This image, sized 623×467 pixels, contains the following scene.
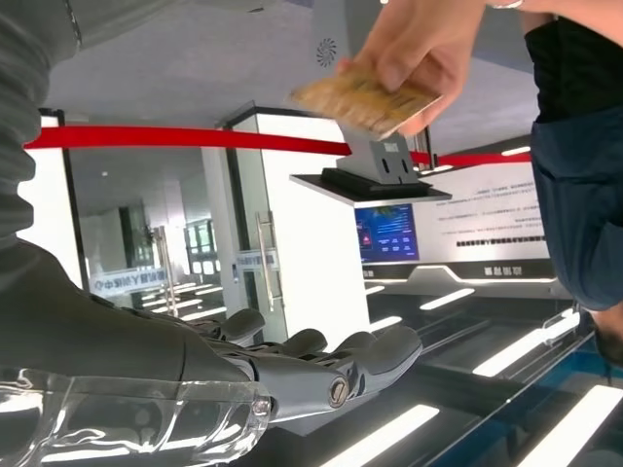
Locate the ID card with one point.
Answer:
(368, 100)

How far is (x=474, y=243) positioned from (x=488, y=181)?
1.011 meters

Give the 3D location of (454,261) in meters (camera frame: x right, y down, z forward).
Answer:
(2.397, 0.468, 7.028)

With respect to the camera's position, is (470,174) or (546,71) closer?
(546,71)

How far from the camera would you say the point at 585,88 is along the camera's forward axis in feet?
4.341

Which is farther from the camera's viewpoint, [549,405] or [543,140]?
[549,405]

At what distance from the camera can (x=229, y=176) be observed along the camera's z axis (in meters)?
3.768

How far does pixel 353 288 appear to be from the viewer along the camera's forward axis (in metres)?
3.766

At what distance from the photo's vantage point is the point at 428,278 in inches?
294.04

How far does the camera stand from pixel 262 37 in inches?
86.61

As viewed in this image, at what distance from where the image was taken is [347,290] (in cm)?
371.5

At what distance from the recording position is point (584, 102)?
1333 millimetres

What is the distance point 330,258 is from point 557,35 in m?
2.452

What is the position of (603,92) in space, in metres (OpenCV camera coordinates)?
(0.913, -0.440, 1.302)

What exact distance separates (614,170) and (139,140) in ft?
4.615

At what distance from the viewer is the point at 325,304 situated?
3528mm

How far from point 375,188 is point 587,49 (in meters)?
0.810

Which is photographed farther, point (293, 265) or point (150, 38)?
point (293, 265)
